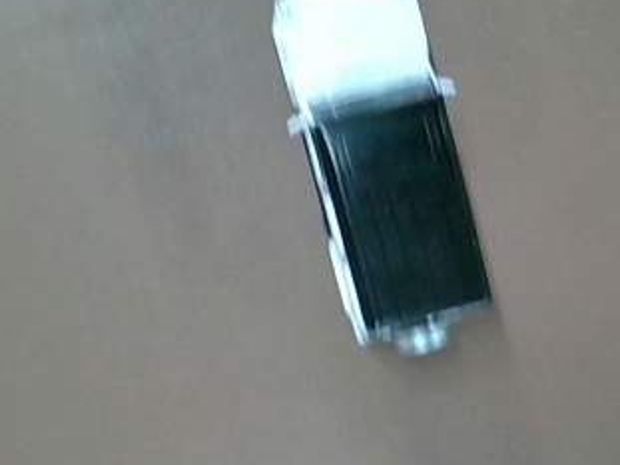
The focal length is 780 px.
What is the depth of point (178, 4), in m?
0.28
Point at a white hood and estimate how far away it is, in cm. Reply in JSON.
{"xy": [353, 40], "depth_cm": 26.3}
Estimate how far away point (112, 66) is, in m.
0.28
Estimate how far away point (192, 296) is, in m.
0.29
